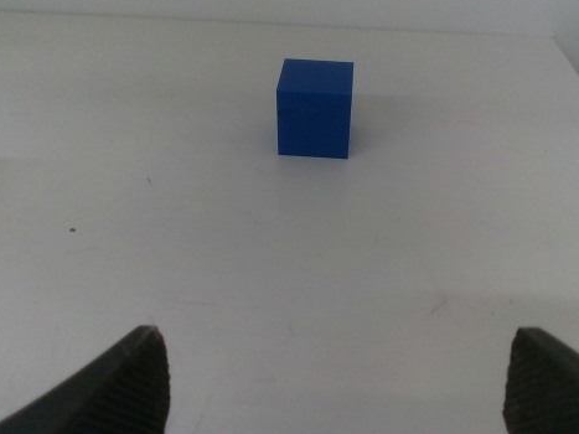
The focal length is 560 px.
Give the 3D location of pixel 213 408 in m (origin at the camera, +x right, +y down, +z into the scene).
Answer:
(-0.034, 0.086, 0.254)

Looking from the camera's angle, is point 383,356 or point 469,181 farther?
point 469,181

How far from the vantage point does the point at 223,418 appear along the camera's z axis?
250 millimetres

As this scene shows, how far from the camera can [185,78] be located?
1.693ft

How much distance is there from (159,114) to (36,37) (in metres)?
0.214

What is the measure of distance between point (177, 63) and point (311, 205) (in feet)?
0.817

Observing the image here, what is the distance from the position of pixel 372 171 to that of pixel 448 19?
30.1 cm

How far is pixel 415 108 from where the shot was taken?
18.90 inches

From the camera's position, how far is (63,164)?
15.92 inches

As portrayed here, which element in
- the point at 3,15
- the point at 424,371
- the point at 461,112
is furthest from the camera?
the point at 3,15

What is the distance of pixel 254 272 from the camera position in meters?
0.322

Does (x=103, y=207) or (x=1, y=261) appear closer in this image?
(x=1, y=261)

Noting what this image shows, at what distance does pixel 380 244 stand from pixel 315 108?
0.107 metres

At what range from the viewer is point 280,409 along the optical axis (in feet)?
0.830

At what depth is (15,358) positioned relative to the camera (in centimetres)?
27.5

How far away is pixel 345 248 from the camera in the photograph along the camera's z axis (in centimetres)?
33.8

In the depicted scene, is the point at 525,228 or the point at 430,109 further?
the point at 430,109

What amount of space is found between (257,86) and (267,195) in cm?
16.4

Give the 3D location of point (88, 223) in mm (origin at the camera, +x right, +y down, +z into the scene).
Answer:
(-124, 4, 354)

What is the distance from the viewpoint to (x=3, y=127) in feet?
1.447

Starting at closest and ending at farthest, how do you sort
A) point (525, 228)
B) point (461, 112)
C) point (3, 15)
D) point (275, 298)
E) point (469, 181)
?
point (275, 298)
point (525, 228)
point (469, 181)
point (461, 112)
point (3, 15)

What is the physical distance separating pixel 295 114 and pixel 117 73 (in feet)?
0.715

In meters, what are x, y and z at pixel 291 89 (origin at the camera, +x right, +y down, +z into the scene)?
(0.002, -0.086, 0.379)
